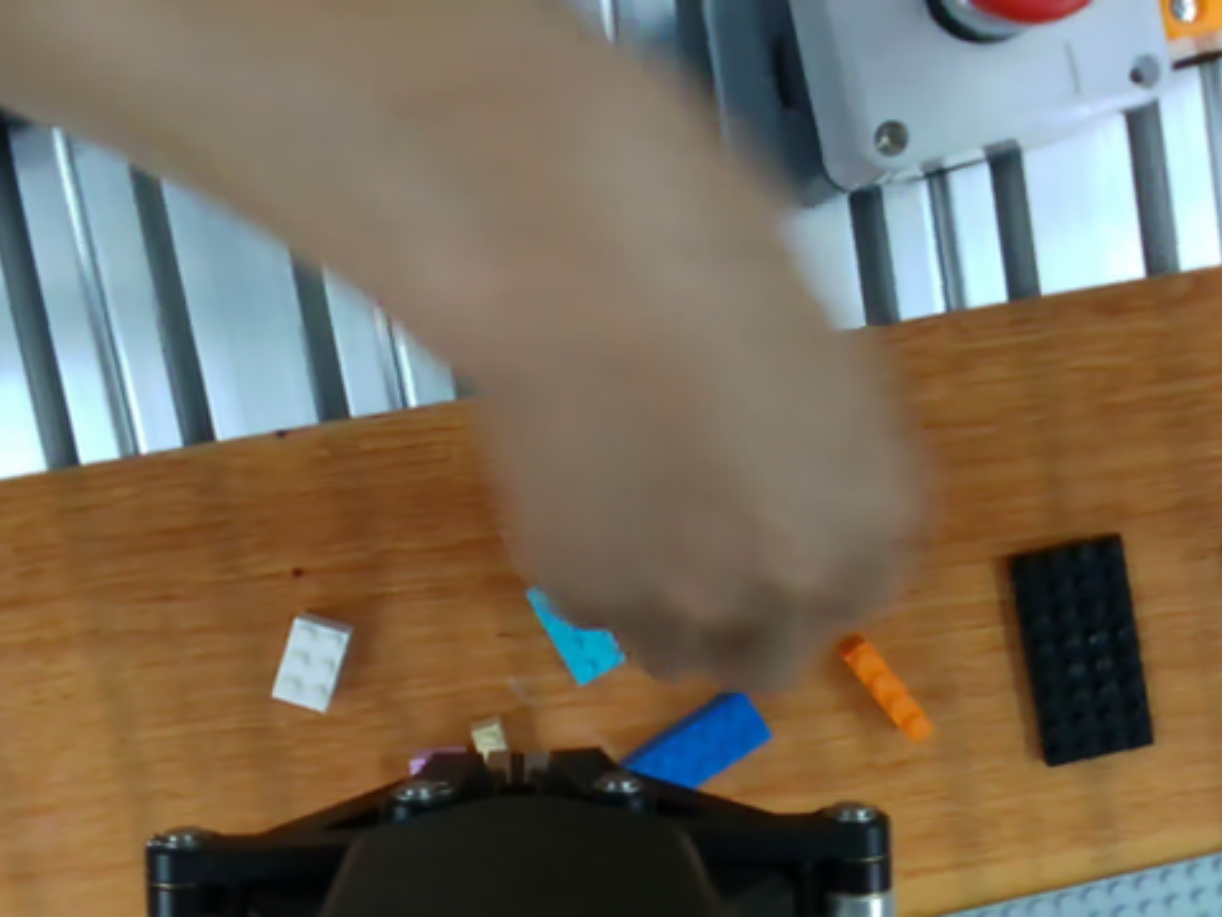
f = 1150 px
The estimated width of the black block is 3.2 centimetres.
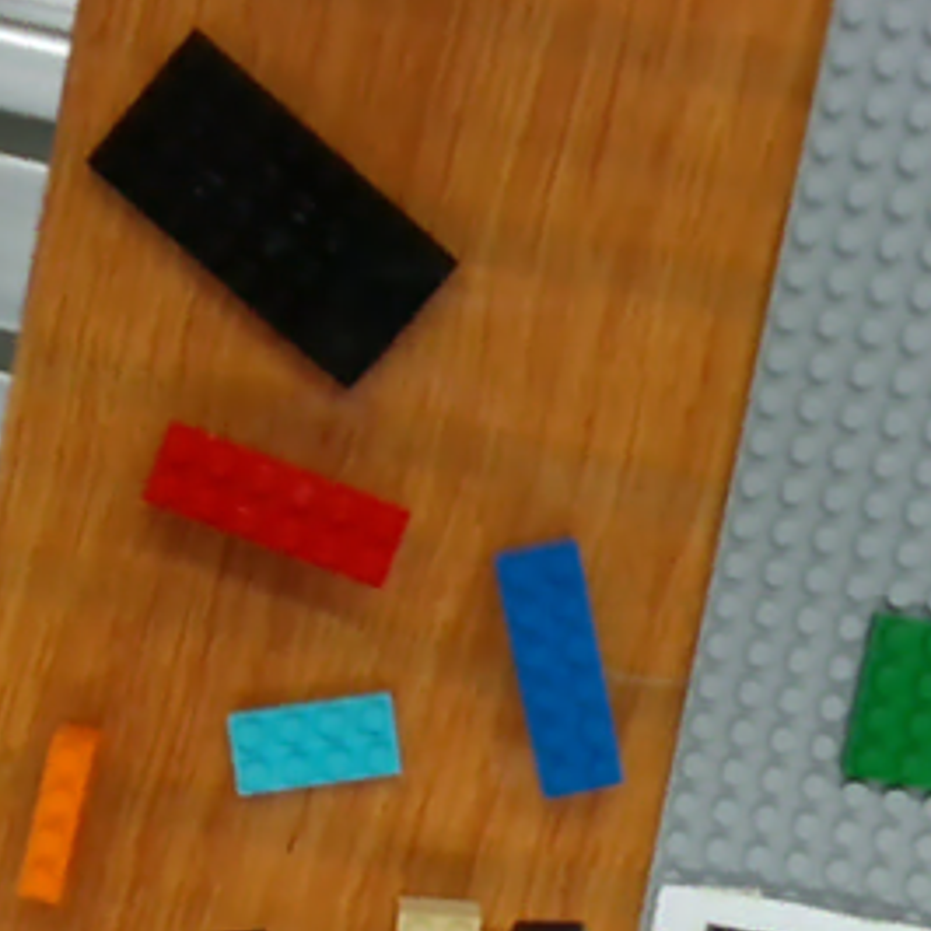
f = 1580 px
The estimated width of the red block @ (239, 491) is 1.6 centimetres.
